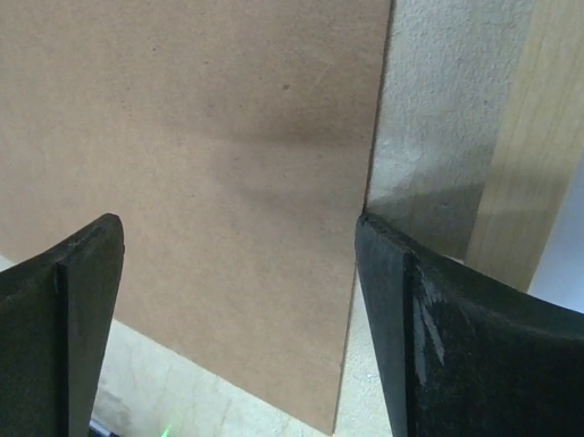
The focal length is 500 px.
gripper tip distance to the board at (x=127, y=64) (meters) ... 0.066
